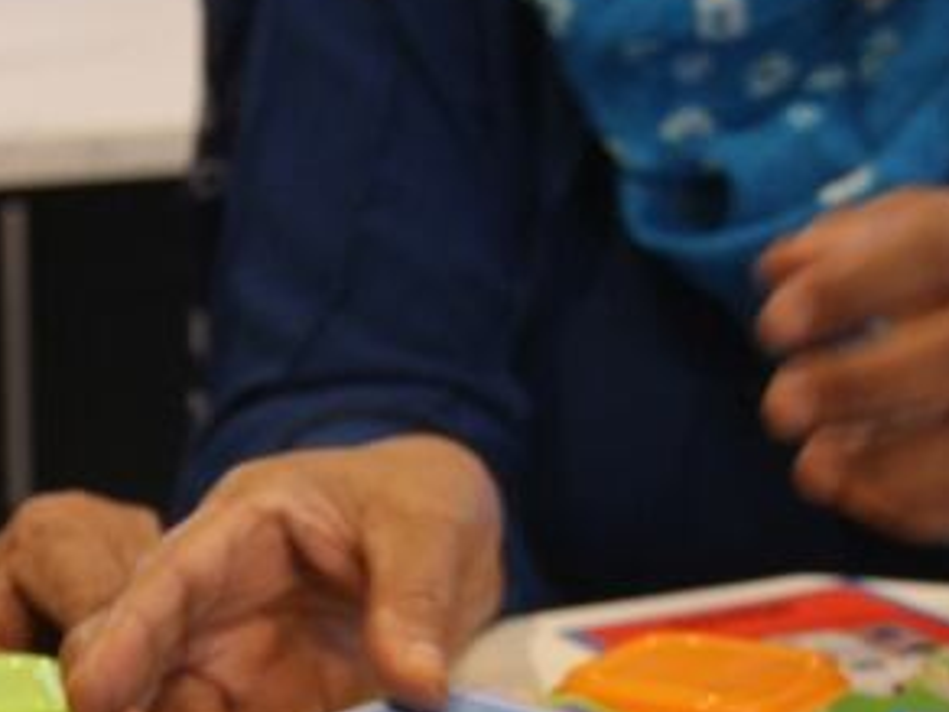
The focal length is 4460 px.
Where along the depth axis is the orange container lid at (710, 684), counting from the camera in millimeters? Answer in JSON.
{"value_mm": 956}
